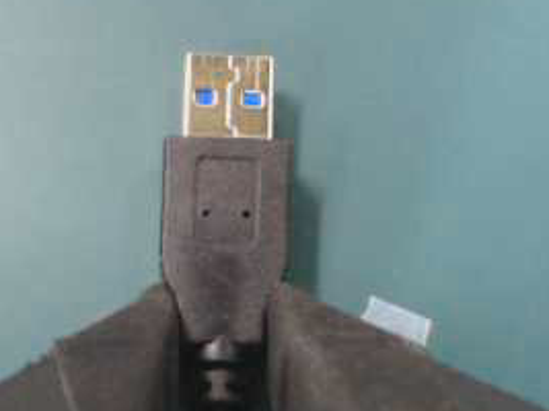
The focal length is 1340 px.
How far back from the lens is pixel (490, 103)? -> Close to 159 millimeters.
How far back from the lens is pixel (416, 138)? -> Close to 158 millimeters.
How far back from the lens is pixel (11, 66)? -> Close to 156 millimeters.
How far back from the lens is pixel (204, 366)? -> Close to 159 millimeters.
How far back from the lens is pixel (190, 282)? -> Close to 160 millimeters.
